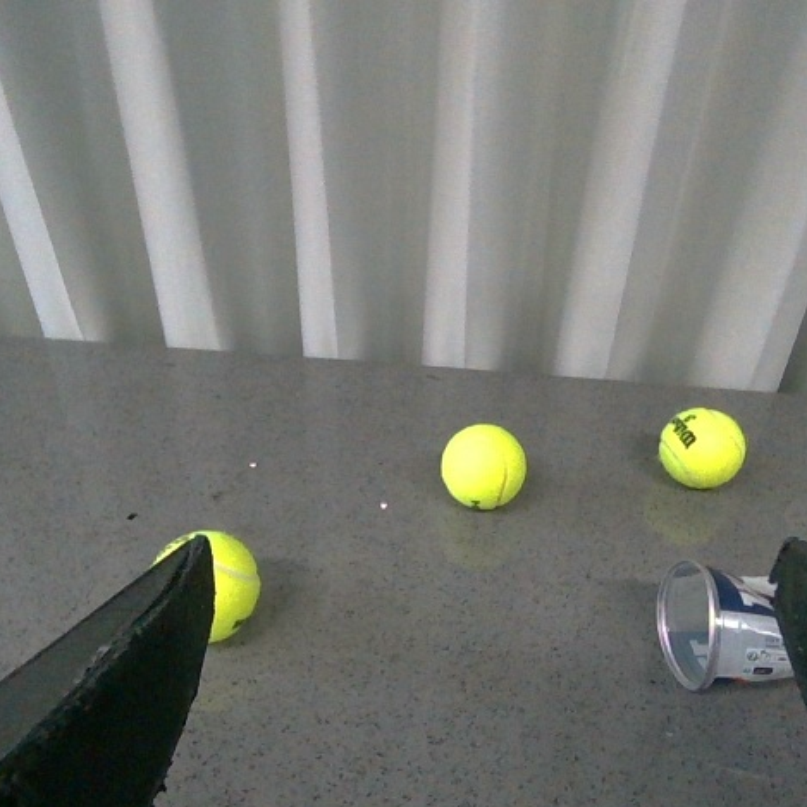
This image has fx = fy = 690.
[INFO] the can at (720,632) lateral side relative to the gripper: Right
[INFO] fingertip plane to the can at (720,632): 0.193 metres
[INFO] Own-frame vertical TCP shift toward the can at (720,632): Down
